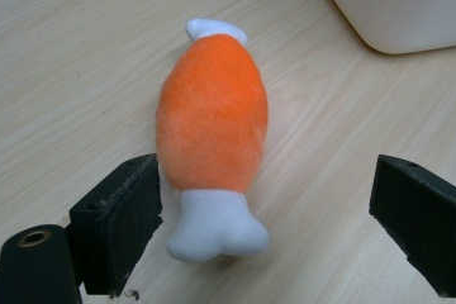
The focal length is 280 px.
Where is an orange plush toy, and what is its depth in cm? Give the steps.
Position in the image: (213, 108)
Edges: (156, 140), (264, 139)
Span in the image = √((264 - 156)² + (140 - 139)²) = 108 px
Real span ≈ 6.6 cm
Depth = focal length × real span / span in the image = 280 × 6.6 / 108 = 17.1 cm
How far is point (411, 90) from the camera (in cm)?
24.1
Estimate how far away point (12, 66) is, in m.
0.241
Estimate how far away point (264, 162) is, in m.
0.202
